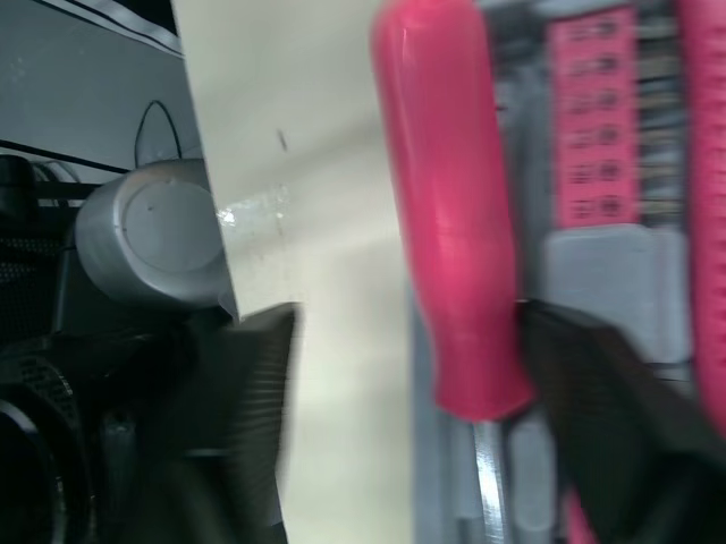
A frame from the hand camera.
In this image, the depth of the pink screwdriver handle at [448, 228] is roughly 3.8in.
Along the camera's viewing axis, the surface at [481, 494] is 4.5in out.
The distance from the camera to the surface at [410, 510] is 5.4in.
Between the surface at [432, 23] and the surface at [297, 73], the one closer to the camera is the surface at [432, 23].
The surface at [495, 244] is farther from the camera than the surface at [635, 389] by 1.2in.
